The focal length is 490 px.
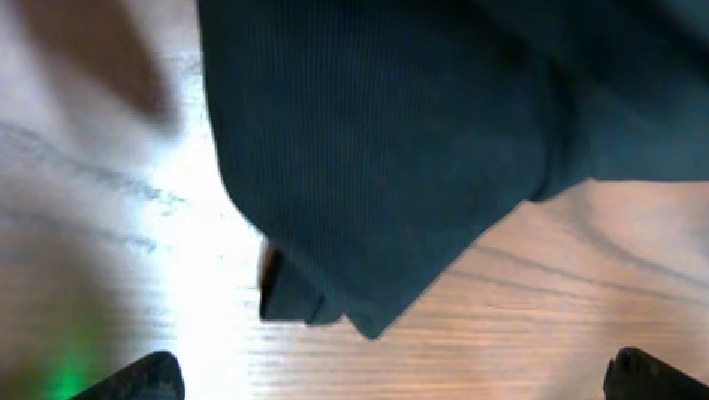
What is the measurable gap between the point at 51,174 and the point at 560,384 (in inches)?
10.17

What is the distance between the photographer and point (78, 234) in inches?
5.05

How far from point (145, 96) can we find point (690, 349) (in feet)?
1.096

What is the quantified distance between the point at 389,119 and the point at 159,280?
0.082 m

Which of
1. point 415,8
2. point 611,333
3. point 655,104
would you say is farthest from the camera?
point 611,333

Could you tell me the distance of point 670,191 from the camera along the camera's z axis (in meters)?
0.184

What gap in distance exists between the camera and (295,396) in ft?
0.649

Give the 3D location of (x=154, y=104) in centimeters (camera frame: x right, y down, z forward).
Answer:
(-4.5, -2.2, 11.3)

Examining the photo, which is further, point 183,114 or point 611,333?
point 611,333

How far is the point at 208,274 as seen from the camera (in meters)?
0.148

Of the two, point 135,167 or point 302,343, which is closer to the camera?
point 135,167

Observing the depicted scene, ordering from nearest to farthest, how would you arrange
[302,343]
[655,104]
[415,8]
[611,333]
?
[415,8]
[655,104]
[302,343]
[611,333]

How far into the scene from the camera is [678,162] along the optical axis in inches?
6.22

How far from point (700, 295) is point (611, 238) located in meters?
0.104

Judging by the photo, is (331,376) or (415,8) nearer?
(415,8)

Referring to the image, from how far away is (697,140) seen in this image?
152 millimetres

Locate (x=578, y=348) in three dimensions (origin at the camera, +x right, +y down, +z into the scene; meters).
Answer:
(0.116, 0.077, 0.242)

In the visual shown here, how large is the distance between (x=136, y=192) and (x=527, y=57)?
0.349 ft

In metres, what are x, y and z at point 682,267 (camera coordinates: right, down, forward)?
(0.160, 0.033, 0.223)

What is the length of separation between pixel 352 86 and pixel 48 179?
7.3cm

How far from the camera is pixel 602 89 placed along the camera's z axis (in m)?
0.136

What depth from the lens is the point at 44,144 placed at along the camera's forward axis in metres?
0.113

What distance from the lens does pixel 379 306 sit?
14.6 cm
